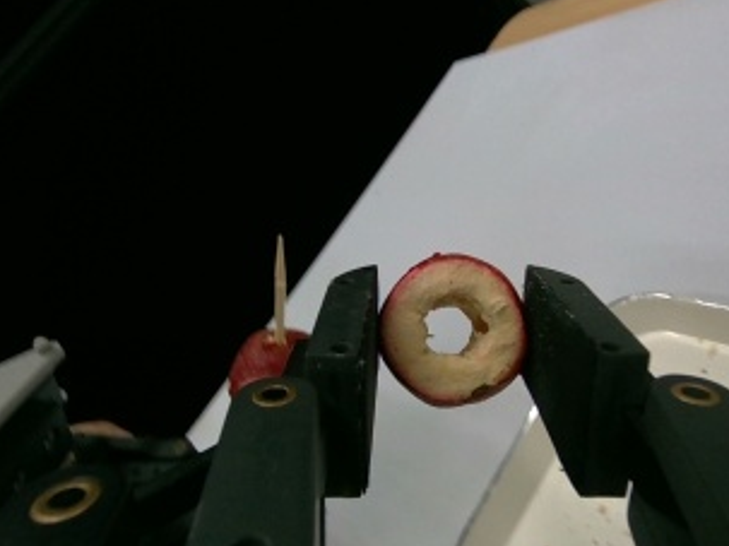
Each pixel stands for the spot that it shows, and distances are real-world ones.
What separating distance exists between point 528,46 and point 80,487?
1.652ft

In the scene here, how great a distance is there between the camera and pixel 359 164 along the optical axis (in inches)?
54.85

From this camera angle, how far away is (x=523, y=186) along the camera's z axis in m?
0.347

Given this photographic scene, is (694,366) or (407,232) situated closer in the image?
(694,366)

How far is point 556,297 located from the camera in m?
0.083

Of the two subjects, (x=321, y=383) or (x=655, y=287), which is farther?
(x=655, y=287)

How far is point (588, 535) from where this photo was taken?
184mm

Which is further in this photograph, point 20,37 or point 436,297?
point 20,37

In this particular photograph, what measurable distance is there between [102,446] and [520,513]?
0.182m

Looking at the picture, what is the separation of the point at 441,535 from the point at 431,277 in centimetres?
18.4

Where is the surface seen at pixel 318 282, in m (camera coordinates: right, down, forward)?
(-0.041, 0.009, 0.494)

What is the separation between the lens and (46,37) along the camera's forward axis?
3.407 ft

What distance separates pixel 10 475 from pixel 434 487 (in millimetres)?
173

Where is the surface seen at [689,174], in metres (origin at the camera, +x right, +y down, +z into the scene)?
(0.163, -0.049, 0.249)

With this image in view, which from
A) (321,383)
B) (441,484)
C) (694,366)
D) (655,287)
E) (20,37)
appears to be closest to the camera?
(321,383)

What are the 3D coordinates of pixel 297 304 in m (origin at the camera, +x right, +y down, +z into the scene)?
(-0.062, 0.030, 0.498)

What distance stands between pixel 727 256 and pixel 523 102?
0.246m

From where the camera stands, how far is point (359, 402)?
0.071 m

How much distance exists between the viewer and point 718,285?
20.5 cm

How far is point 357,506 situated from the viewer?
286mm

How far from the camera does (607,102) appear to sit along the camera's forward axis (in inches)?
13.12

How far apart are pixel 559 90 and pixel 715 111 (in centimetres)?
14.1

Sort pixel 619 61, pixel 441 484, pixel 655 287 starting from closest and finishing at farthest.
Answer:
1. pixel 655 287
2. pixel 441 484
3. pixel 619 61
